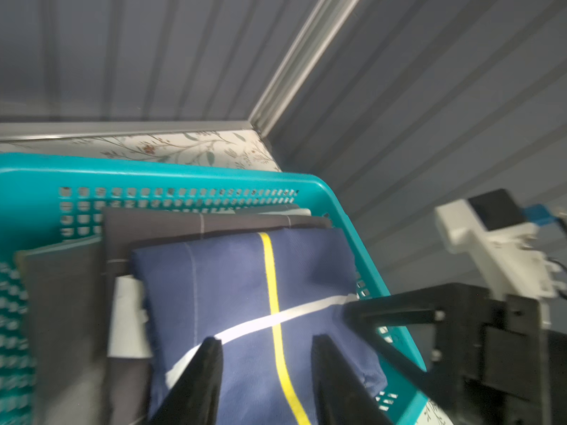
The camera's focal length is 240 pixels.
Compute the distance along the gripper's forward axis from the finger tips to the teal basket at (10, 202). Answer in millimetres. In the gripper's forward direction, the gap from the tips to the teal basket at (10, 202) measures 73 mm.
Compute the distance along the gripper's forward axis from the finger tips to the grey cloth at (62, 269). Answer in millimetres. In the gripper's forward direction, the gap from the tips to the grey cloth at (62, 269) measures 53 mm.
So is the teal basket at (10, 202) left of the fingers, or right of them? Measured against the claw, the teal basket at (10, 202) lies left.
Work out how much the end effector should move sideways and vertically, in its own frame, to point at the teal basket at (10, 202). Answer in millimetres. The in-plane displacement from the gripper axis to the teal basket at (10, 202) amounts to 159 mm to the left and 25 mm up.
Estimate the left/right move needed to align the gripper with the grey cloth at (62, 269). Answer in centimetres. Measured sideways from the fingers, the position of the grey cloth at (62, 269) is 12.3 cm to the left.
